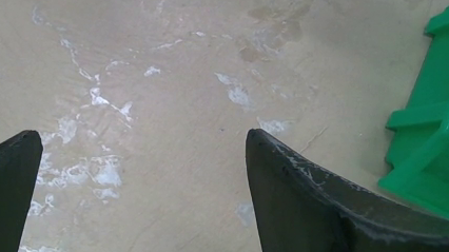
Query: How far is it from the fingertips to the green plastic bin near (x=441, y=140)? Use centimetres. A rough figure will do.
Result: Approximately 21 cm
